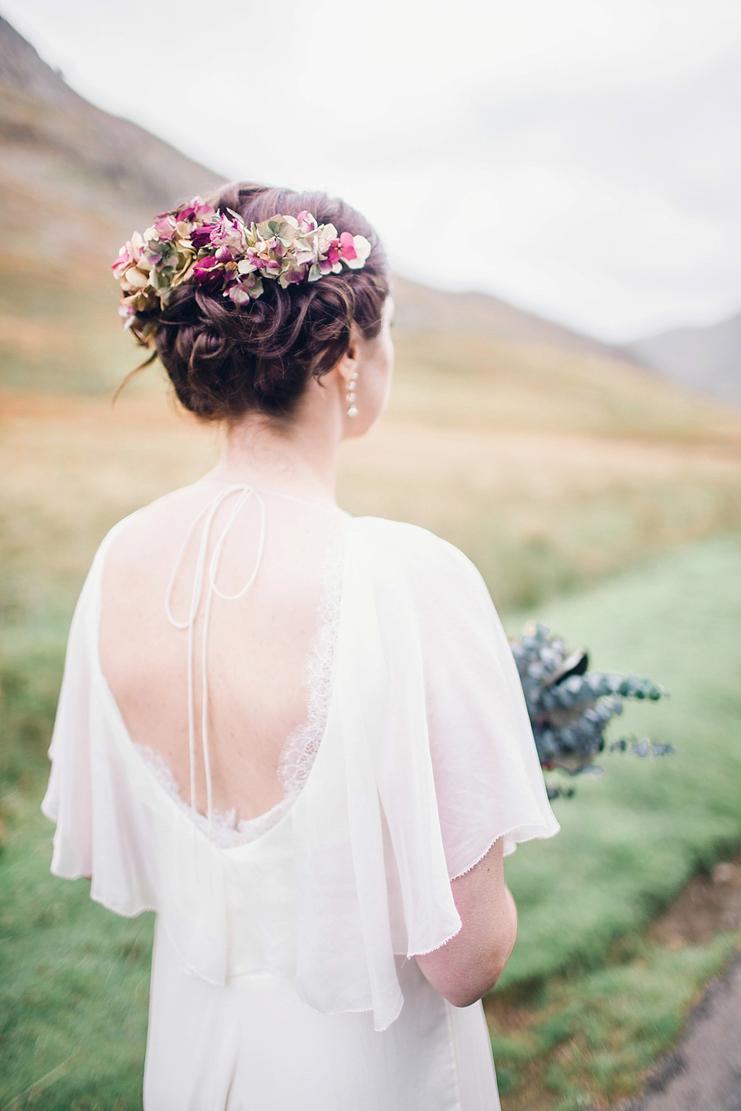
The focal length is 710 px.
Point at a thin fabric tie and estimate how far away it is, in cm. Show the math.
Pixel: (194, 611)
Edges: (208, 835), (221, 491)
Size in pixels = √((221 − 208)² + (835 − 491)²) = 344 px
Actual size ≈ 30.4 cm
Distance = focal length × actual size / size in pixels = 710 × 30.4 / 344 = 62.7 cm
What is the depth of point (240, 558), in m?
0.60
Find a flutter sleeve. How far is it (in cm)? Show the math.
Pixel: (475, 712)
Edges: (438, 539), (505, 852)
Size in pixels = √((505 − 438)² + (852 − 539)²) = 320 px
Actual size ≈ 26.3 cm
Distance = focal length × actual size / size in pixels = 710 × 26.3 / 320 = 58.4 cm
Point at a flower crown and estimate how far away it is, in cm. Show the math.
Pixel: (227, 254)
Edges: (111, 268), (367, 241)
Size in pixels = √((367 − 111)² + (268 − 241)²) = 257 px
Actual size ≈ 23.0 cm
Distance = focal length × actual size / size in pixels = 710 × 23.0 / 257 = 63.5 cm
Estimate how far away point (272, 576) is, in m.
0.58
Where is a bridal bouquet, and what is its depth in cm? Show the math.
Pixel: (576, 704)
Edges: (522, 636), (640, 755)
Size in pixels = √((640 − 522)² + (755 − 636)²) = 168 px
Actual size ≈ 18.3 cm
Distance = focal length × actual size / size in pixels = 710 × 18.3 / 168 = 77.3 cm
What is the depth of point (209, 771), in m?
0.63
